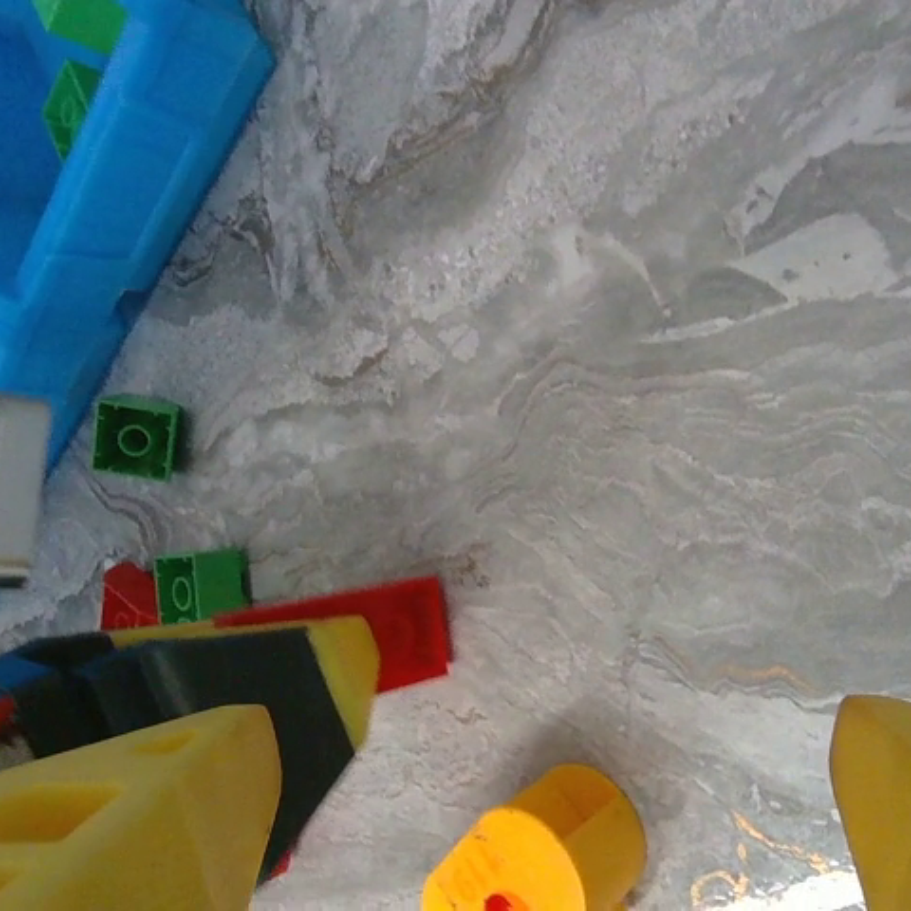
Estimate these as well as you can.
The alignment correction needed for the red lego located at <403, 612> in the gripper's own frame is 45 millimeters left and 68 millimeters down.
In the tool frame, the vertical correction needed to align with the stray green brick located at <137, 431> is 56 millimeters down.
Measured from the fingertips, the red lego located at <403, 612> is 141 millimeters away.
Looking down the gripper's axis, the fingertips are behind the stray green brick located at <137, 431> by 227 millimeters.
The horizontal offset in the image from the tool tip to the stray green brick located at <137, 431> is 179 millimeters left.
